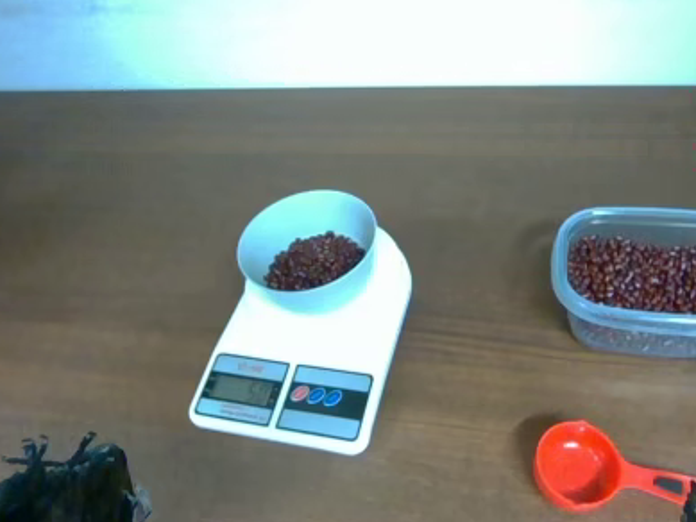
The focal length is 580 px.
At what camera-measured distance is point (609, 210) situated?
1.531 feet

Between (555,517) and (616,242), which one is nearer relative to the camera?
(555,517)

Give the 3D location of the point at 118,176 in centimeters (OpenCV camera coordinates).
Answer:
(-28.6, -10.7, 77.5)

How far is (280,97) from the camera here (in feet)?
2.722

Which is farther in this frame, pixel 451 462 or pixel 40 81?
pixel 40 81

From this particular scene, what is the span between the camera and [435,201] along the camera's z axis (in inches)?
24.63

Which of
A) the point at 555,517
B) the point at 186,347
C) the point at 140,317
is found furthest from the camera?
the point at 140,317

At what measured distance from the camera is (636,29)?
64.4 cm

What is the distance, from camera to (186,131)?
2.676 feet

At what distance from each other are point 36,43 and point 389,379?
0.776m

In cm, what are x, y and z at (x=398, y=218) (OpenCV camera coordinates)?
(5.5, -4.5, 62.0)

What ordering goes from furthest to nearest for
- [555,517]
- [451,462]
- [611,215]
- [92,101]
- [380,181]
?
1. [92,101]
2. [380,181]
3. [611,215]
4. [451,462]
5. [555,517]

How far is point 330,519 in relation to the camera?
0.423m

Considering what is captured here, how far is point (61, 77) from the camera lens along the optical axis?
3.127 feet

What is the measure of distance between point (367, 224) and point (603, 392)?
24.1 cm

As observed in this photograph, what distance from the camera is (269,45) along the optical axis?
808 mm

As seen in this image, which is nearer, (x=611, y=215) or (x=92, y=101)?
(x=611, y=215)

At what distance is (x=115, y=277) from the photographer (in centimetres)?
64.4

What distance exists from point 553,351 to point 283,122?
1.578 feet

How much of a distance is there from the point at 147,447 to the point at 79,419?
3.06 inches

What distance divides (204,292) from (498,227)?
0.993ft

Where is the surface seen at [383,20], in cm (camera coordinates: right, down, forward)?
(4.7, -30.2, 73.2)

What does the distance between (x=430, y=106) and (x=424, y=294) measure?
0.312 m
